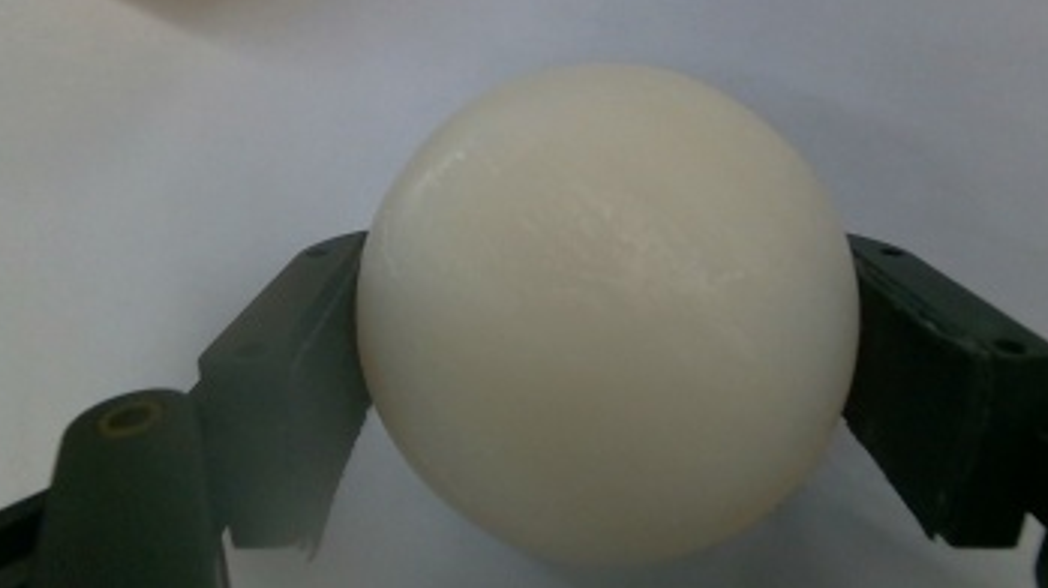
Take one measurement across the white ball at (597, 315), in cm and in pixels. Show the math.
True span ~ 6.2 cm
Edge pixels: (358, 315), (857, 315)
Span in pixels = 857 - 358 = 499 px
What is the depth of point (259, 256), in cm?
14.9
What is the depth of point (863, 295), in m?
0.085
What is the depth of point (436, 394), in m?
0.075
